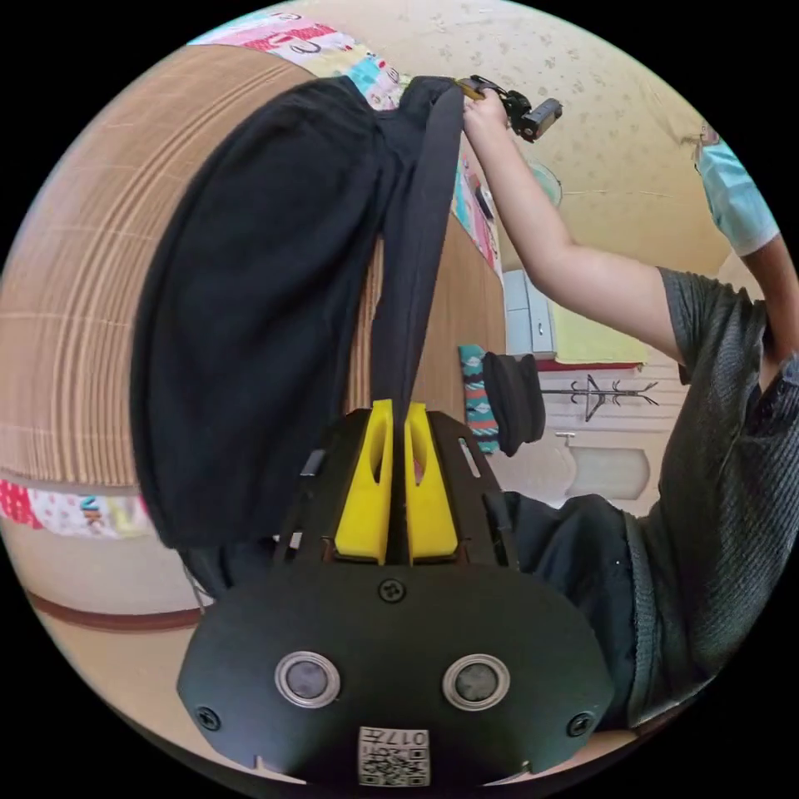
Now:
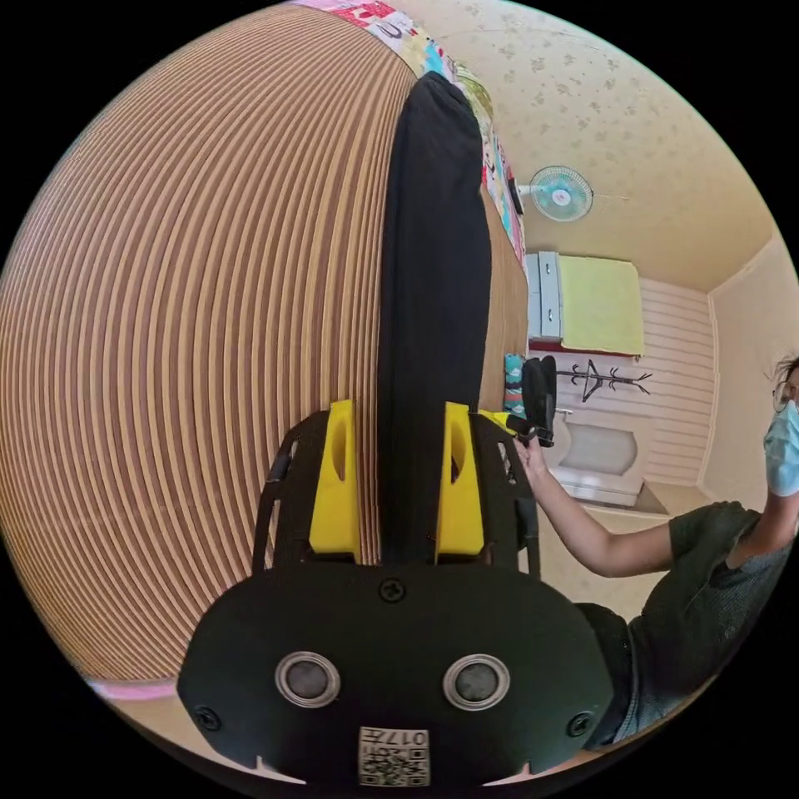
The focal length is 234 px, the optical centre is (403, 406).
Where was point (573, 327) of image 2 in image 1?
[565, 339]
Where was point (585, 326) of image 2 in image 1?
[579, 339]
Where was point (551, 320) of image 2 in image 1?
[542, 333]
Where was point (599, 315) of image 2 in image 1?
[593, 325]
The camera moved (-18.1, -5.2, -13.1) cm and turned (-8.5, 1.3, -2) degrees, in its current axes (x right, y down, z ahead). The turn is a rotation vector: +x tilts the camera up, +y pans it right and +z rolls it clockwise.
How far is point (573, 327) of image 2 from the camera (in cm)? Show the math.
Same point in image 1: (565, 339)
Lens distortion: too large to triangulate
Depth by eye ≈ 212.3 cm
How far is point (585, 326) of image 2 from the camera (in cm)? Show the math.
Same point in image 1: (579, 339)
Lens distortion: too large to triangulate
Depth by eye ≈ 205.2 cm
